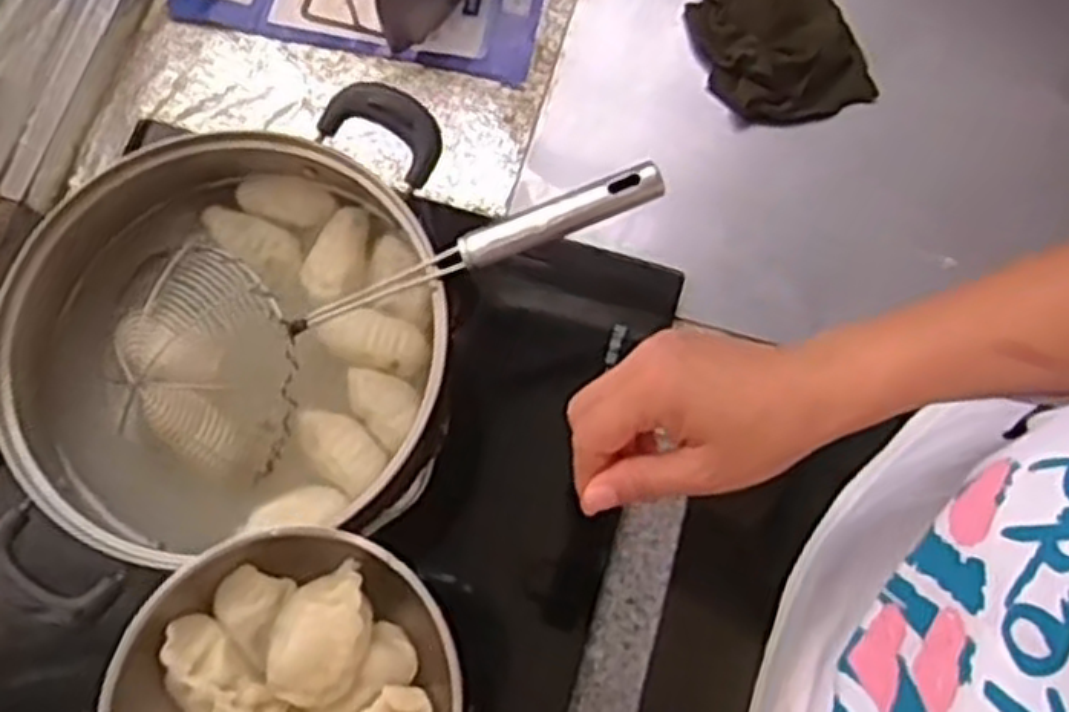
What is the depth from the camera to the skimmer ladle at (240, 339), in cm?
56.1
